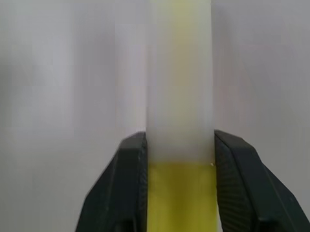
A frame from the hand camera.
the surface at (x=169, y=177) depth from viewpoint: 85 millimeters
camera depth of the highlighter at pixel (x=181, y=78): 88 millimeters
the surface at (x=88, y=215) vs the surface at (x=183, y=15) closest: the surface at (x=88, y=215)
sensor-to-surface at (x=305, y=219) distance: 60 millimeters
the surface at (x=151, y=170) depth estimate: 85 millimeters
depth at the surface at (x=226, y=164): 74 millimeters
